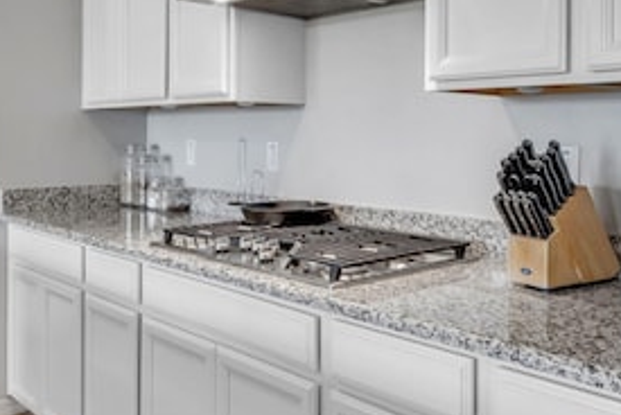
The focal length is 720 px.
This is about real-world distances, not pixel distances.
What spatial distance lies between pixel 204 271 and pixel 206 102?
0.95 meters

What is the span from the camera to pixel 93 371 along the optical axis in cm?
272

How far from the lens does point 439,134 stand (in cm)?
219

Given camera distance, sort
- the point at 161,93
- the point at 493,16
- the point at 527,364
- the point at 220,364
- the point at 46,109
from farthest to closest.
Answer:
the point at 46,109, the point at 161,93, the point at 220,364, the point at 493,16, the point at 527,364

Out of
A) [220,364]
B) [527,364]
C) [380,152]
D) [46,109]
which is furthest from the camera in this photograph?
[46,109]

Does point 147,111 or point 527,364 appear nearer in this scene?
point 527,364

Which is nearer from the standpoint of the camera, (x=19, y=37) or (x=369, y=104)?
(x=369, y=104)

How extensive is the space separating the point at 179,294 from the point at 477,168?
923 millimetres

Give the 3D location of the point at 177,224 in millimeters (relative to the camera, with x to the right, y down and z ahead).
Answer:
(-497, 56, 2991)

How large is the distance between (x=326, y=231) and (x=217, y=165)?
3.55ft

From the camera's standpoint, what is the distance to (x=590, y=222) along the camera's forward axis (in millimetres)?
1608

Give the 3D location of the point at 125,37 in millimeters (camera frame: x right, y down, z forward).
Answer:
(-758, -727, 3190)

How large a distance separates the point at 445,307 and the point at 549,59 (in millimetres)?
575

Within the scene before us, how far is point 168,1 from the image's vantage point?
2893mm

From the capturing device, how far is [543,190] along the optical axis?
1577 millimetres

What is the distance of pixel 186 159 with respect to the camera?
11.6ft

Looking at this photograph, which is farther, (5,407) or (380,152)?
(5,407)

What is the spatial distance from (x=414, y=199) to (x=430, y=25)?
70 centimetres

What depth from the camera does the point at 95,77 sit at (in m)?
3.45

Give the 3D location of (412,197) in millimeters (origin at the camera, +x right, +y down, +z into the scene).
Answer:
(331, -34, 2318)

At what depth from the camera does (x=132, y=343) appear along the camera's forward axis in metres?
2.46

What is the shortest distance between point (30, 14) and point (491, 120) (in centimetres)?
234

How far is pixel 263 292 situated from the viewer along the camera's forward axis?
71.4 inches
